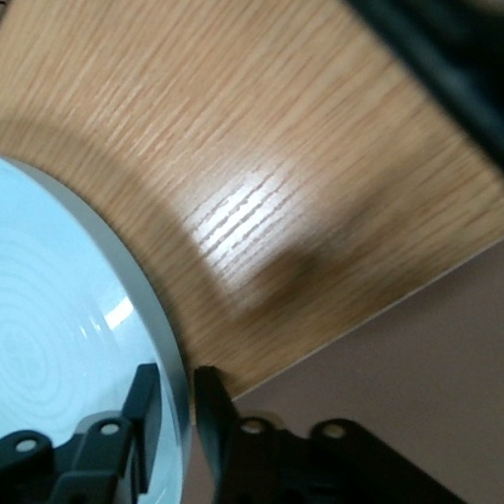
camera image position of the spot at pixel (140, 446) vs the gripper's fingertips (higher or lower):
Lower
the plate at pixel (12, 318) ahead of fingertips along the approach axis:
3.4 centimeters
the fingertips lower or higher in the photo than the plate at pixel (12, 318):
Lower
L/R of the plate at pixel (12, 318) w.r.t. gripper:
Left
